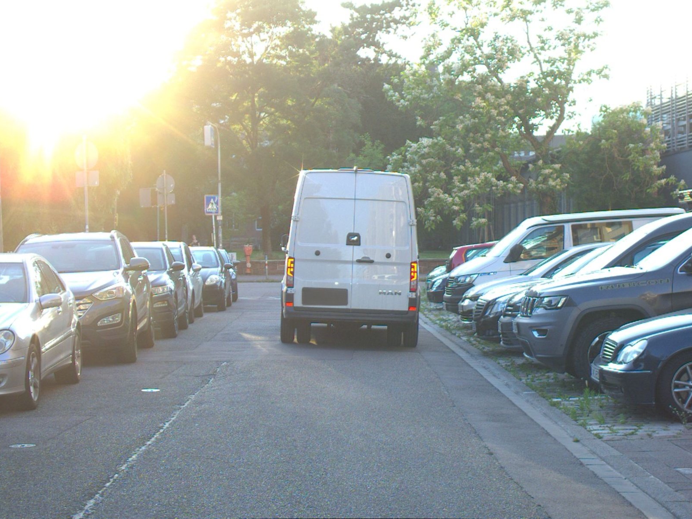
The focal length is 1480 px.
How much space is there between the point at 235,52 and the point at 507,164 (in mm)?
21030

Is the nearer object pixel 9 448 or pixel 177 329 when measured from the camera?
pixel 9 448

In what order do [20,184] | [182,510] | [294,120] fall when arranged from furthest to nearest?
[294,120]
[20,184]
[182,510]

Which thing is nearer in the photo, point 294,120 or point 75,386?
point 75,386

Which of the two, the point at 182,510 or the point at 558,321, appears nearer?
the point at 182,510

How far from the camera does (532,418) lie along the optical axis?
13.4 metres

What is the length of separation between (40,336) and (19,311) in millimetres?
606

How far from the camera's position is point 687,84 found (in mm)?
76691

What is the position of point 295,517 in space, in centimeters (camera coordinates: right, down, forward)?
(-28, 140, 809)

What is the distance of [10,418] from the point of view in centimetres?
1287

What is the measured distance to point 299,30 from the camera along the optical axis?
260 feet

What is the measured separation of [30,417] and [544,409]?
493cm

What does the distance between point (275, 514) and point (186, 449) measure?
8.57 feet

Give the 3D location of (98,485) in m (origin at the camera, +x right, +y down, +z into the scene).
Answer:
(-1.53, 1.38, 9.14)

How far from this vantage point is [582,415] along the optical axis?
13.3 metres

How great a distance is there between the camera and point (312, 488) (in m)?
9.09

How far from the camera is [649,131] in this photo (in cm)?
7069

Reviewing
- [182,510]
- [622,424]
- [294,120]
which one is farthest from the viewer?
[294,120]

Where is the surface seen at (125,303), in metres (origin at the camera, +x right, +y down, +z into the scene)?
(-2.70, 0.54, 18.14)

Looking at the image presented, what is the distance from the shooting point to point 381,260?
68.2 feet

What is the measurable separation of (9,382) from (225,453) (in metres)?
3.17

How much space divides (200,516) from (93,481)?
1405 millimetres

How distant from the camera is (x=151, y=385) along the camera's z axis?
15735 mm
